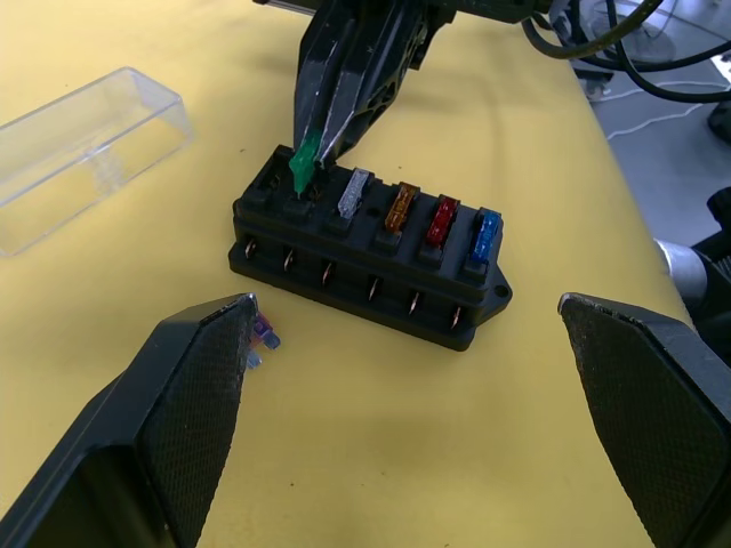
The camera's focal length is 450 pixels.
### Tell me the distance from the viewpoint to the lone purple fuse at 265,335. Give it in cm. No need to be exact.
16

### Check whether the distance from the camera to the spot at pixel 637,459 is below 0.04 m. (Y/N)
N

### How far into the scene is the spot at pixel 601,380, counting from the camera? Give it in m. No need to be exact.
0.09

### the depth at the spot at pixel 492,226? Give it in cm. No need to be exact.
16

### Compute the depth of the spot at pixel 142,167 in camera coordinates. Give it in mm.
199

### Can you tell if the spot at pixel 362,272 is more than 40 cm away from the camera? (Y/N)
N

